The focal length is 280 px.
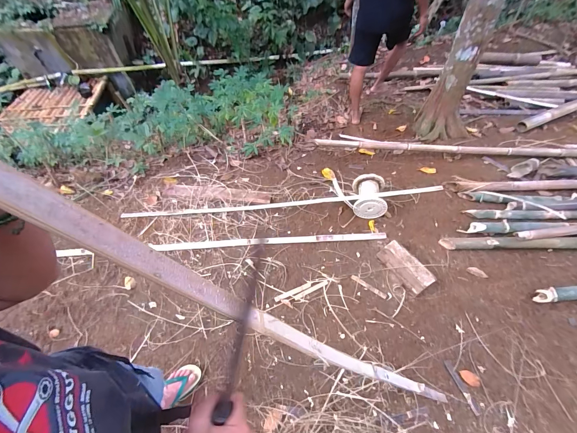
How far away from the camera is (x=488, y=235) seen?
5.341 feet

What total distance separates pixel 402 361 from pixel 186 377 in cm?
96.4

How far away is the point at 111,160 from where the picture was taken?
2.034 metres

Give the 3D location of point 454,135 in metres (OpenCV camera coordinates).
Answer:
(1.218, -0.594, 2.088)

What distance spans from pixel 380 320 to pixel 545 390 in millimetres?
761

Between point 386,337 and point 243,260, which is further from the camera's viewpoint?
point 243,260

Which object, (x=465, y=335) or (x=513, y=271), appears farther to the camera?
(x=513, y=271)

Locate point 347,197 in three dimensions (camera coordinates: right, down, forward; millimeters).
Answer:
(345, -114, 1654)

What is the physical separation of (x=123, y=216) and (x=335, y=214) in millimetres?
1335

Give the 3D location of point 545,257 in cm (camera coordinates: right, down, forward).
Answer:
(143.3, 22.7, 158.4)

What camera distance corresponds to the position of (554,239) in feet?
5.136

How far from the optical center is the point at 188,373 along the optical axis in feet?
4.077

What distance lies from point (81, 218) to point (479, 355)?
1643 millimetres

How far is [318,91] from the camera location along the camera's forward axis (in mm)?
2675

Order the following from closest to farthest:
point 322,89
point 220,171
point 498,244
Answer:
point 498,244 → point 220,171 → point 322,89

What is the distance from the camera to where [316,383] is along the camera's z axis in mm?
1279

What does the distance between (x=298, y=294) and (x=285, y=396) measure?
0.454 meters

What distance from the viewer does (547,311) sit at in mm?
1438

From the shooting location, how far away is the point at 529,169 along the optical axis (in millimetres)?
1913

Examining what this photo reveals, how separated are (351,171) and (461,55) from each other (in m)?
0.934

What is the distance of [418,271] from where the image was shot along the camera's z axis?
144.7 cm

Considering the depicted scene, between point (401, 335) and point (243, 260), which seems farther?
point (243, 260)

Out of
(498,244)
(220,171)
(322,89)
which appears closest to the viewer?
(498,244)
